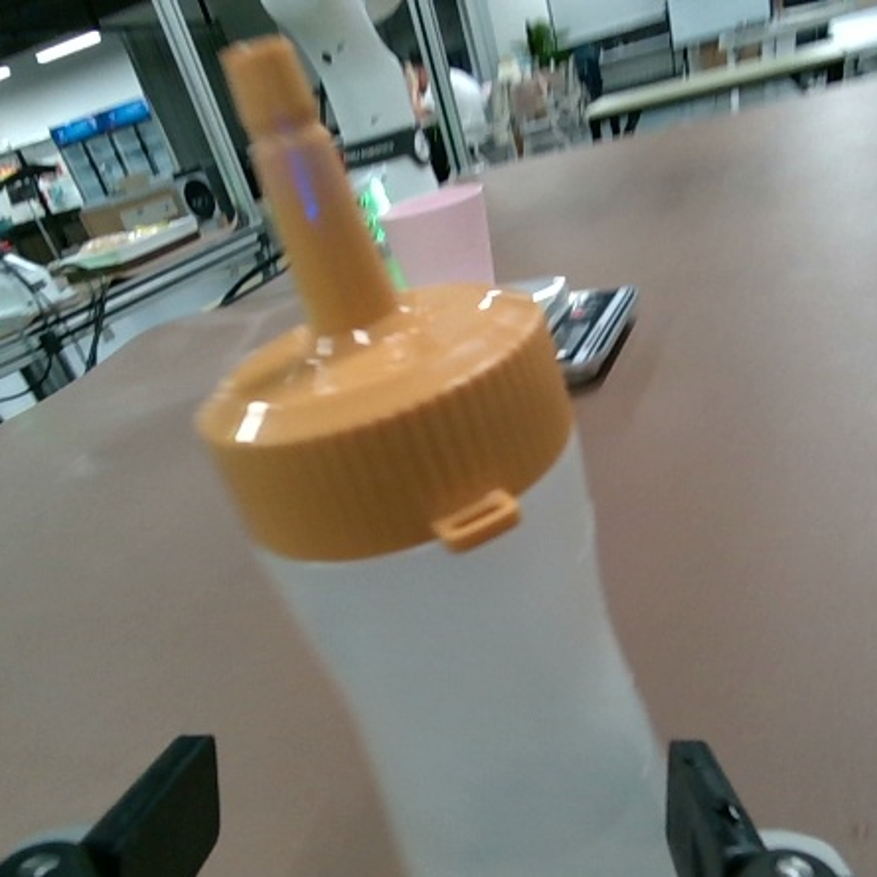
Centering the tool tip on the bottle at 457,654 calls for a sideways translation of 0.4 centimeters right.
